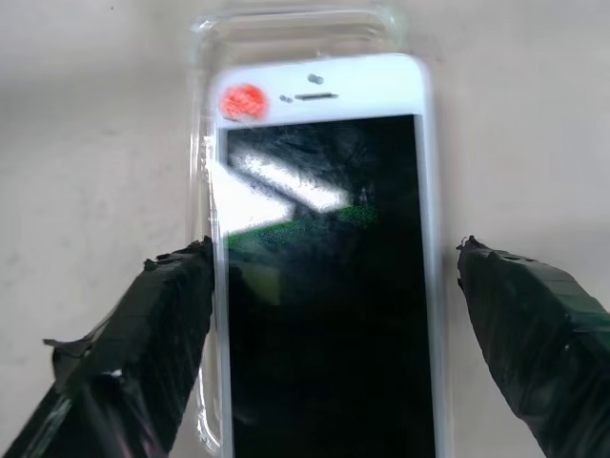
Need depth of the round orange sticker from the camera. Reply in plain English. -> The z-distance from the camera to the round orange sticker is 95 millimetres.
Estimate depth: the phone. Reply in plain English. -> Seen from the camera, the phone lies at a depth of 93 millimetres.
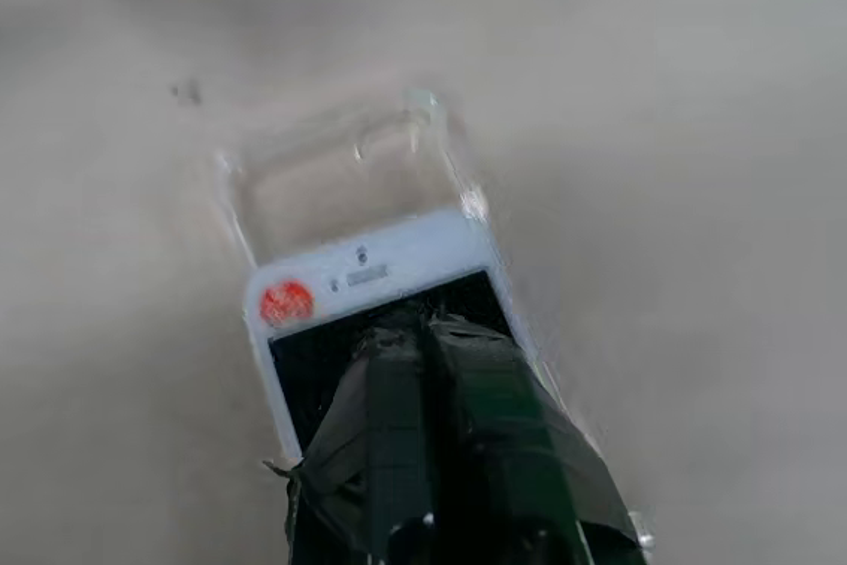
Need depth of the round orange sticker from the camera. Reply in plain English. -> The z-distance from the camera to the round orange sticker is 126 millimetres.
